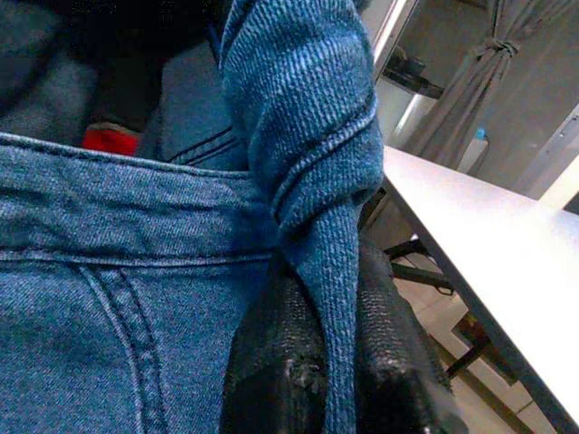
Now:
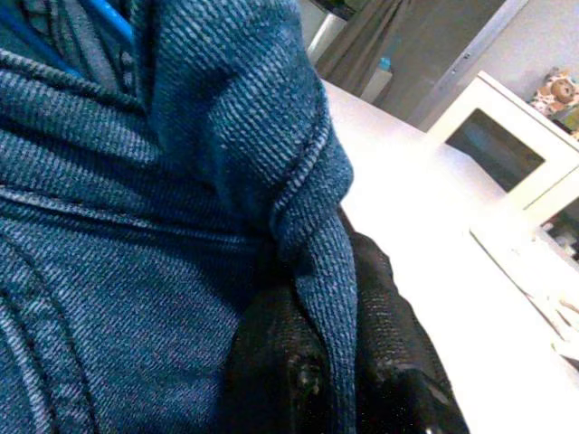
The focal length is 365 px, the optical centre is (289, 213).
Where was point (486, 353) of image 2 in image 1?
out of view
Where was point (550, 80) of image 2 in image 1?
out of view
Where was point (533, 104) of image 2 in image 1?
out of view
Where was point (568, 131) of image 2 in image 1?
out of view
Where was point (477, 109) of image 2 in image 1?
out of view
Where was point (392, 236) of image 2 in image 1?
[521, 308]
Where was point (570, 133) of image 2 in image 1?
out of view
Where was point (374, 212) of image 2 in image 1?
[497, 284]
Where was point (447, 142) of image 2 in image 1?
[565, 208]
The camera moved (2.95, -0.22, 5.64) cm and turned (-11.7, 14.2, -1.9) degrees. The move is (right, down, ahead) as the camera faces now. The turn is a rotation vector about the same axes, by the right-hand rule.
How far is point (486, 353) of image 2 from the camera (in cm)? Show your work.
In image 1: out of view, so can't triangulate
Estimated depth: about 29.8 cm
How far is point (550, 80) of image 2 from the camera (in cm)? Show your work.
In image 1: out of view, so can't triangulate
Estimated depth: about 118.3 cm
